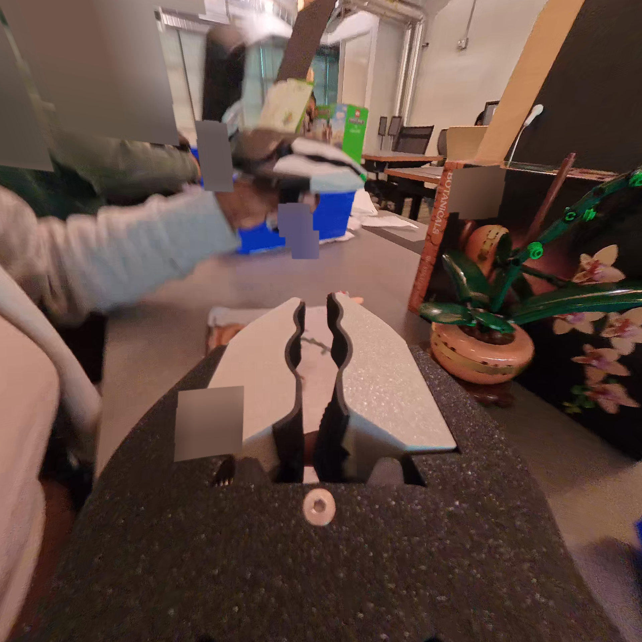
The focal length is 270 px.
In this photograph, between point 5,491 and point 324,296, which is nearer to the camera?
point 5,491

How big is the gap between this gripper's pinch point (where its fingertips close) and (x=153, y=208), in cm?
29.0

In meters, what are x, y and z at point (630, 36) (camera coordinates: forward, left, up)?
(0.256, -0.295, 0.270)

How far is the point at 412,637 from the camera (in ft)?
0.120

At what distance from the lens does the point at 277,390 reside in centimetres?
7.7

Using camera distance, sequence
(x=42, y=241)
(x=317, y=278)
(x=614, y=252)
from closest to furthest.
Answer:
(x=614, y=252) < (x=42, y=241) < (x=317, y=278)

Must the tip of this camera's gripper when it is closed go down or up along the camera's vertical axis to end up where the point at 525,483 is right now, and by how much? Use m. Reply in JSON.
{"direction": "down", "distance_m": 0.045}

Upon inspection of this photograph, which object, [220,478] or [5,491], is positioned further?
[5,491]

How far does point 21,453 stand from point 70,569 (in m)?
0.196

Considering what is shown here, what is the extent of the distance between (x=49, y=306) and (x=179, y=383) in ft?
1.151

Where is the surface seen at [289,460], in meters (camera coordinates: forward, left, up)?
(0.203, 0.024, -0.105)

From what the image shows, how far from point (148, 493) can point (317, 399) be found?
0.209 meters

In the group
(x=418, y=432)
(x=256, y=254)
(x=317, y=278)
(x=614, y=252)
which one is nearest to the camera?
(x=418, y=432)

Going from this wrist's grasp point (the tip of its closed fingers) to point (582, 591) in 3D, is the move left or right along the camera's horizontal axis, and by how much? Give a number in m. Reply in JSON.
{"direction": "right", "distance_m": 0.043}

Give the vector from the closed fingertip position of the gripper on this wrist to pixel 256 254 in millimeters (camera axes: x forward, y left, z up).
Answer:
(396, 127, 122)

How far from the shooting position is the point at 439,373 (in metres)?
0.083

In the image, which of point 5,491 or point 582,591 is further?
point 5,491

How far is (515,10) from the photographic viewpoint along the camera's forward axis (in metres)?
3.490

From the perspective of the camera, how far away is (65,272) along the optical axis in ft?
0.993

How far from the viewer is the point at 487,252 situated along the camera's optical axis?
277mm

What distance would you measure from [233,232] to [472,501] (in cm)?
35.0

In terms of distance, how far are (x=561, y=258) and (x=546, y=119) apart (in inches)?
8.25

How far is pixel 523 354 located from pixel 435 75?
614.7cm

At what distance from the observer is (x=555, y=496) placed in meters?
0.197

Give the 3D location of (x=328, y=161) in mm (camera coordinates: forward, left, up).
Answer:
(285, -8, 169)

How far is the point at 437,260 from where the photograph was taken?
1.094 feet

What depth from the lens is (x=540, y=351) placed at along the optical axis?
0.257m
